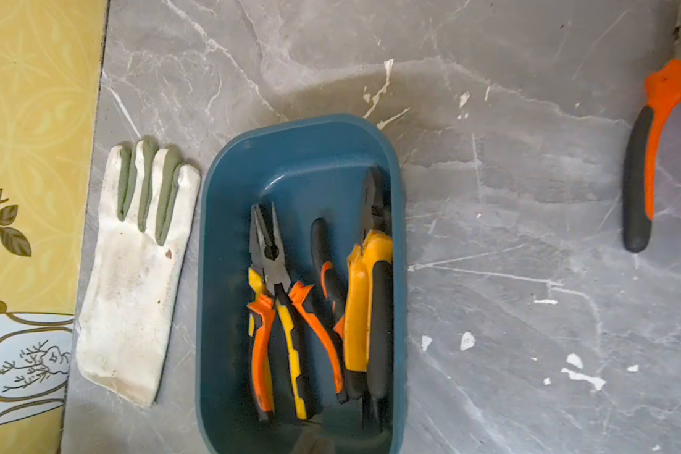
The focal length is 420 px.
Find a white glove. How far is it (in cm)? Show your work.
Position in the image: (128, 305)
Edges: (110, 388), (157, 151)
Span in pixels = √((157 - 110)² + (388 - 151)²) = 242 px
Real span ≈ 24.5 cm
Depth = focal length · real span / span in pixels = 420 · 24.5 / 242 = 42.5 cm
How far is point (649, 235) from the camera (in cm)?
24.9
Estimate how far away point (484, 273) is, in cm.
29.9
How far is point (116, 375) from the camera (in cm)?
45.3
